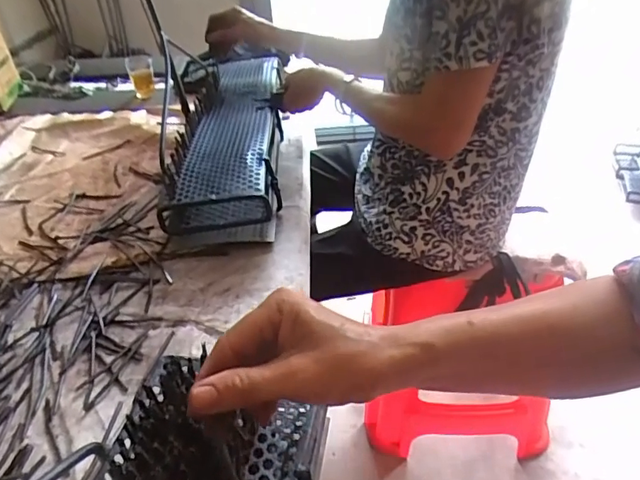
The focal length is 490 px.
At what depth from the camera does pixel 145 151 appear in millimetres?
957

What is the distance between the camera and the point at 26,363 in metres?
0.54

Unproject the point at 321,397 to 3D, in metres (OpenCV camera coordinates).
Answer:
(0.001, 0.090, 0.279)

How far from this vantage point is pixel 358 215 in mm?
852

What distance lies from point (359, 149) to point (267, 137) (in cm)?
32.0

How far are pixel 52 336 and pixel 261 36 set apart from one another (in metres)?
0.71

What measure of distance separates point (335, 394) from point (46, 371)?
39.2cm

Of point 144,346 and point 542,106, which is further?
point 542,106

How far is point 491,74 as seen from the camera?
0.60 m

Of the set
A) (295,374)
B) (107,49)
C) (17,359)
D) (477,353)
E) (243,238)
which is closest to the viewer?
(295,374)

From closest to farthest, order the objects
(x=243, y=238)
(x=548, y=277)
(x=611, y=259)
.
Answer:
(x=243, y=238) → (x=548, y=277) → (x=611, y=259)

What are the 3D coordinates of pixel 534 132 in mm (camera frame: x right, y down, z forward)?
(317, -159, 726)

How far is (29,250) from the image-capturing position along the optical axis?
2.343ft

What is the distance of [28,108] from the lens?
1202 mm

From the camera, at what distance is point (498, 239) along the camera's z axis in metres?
0.79

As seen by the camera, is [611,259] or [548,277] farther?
[611,259]

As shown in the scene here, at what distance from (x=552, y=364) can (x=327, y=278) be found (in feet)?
1.62

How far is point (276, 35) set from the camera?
3.304ft

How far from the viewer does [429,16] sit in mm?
625

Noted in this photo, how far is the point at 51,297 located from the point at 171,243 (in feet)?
0.53

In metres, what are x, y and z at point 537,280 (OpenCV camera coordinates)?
(0.359, 0.066, 0.814)

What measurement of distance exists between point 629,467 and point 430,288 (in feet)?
2.02

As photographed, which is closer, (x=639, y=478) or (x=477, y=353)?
(x=477, y=353)
